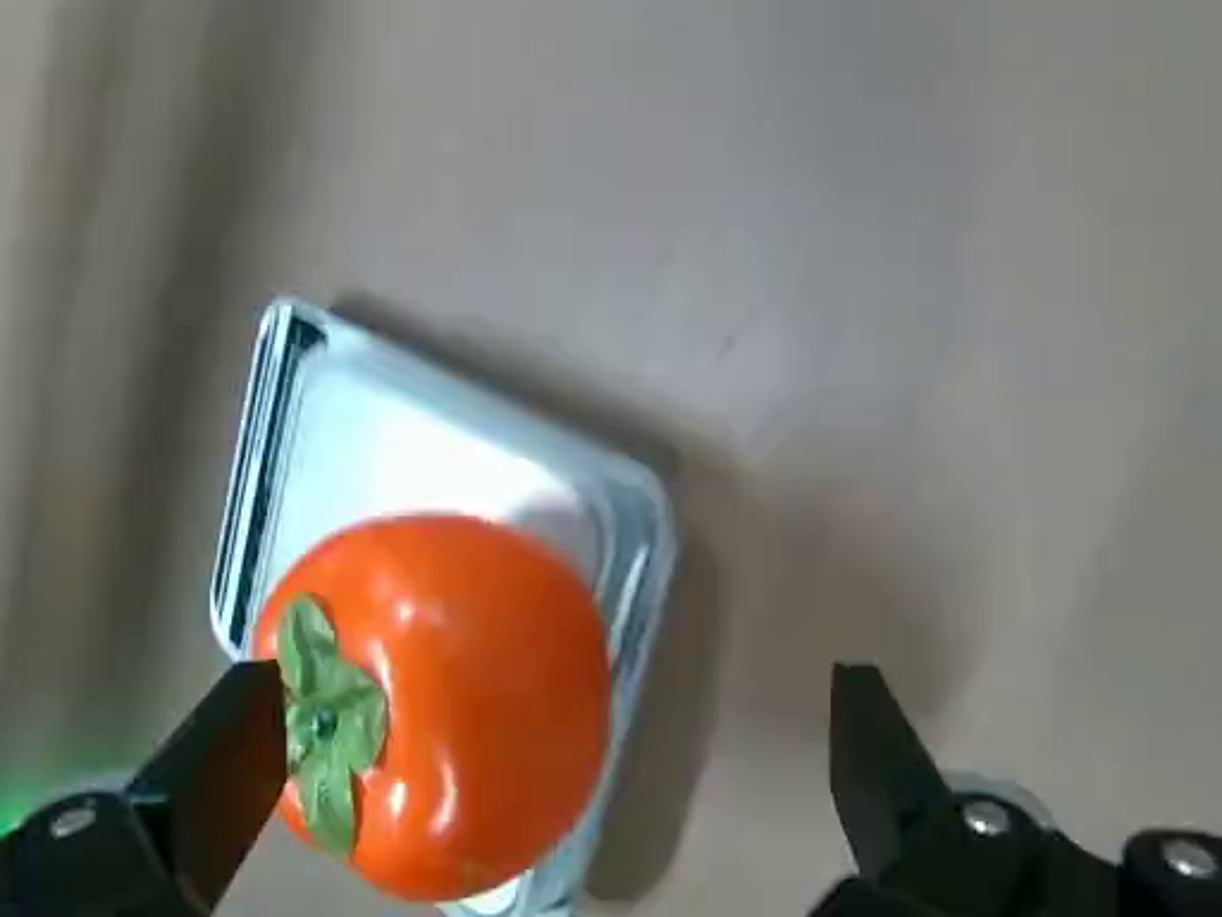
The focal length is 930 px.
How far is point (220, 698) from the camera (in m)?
0.12
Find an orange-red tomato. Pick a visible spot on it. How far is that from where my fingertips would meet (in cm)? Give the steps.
Where the fingertips would meet: pixel (563, 671), depth ≈ 15.6 cm
Orange-red tomato: pixel (476, 629), depth ≈ 19.4 cm
Ahead = object depth − fingertip depth = 19.4 − 15.6 = 3.8 cm
Right of the fingertips ≈ -2.0 cm
Down from the fingertips ≈ 0.4 cm
Straight-line distance = √(ahead² + right² + down²) = √(3.8² + (-2.0)² + 0.4²) = 4.3 cm
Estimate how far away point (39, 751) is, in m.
0.53
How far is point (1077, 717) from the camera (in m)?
0.20
